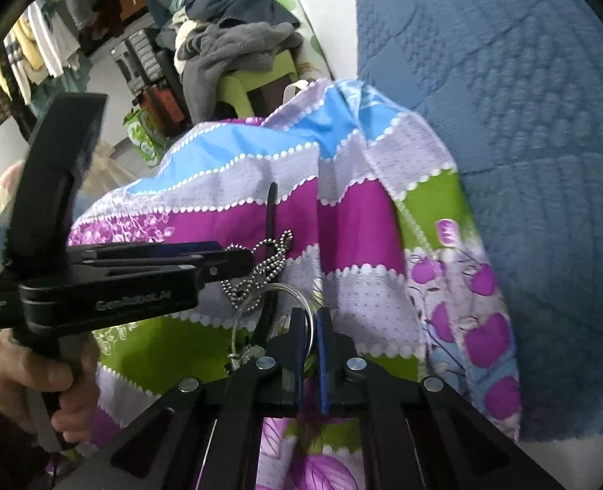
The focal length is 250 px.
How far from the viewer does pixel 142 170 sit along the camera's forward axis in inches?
50.85

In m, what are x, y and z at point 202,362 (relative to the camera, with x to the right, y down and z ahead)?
(-0.070, 0.081, 0.148)

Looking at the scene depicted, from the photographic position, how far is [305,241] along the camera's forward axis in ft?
0.546

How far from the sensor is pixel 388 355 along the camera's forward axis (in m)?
0.124

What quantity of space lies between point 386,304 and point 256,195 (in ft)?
0.497

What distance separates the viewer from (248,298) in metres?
0.169

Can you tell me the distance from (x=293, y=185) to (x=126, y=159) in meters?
2.046

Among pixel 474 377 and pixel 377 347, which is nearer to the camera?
pixel 474 377

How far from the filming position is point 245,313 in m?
0.165

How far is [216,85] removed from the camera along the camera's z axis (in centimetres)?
47.0

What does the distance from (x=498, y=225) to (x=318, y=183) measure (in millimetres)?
142

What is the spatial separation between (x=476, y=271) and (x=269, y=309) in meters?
0.126

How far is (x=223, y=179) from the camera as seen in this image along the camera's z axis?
0.246 metres

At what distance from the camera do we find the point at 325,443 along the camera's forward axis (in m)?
0.102

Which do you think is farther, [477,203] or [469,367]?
[477,203]

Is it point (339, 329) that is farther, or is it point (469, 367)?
point (339, 329)

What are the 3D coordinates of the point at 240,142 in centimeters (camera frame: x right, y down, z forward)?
(-6.7, -11.2, 25.1)
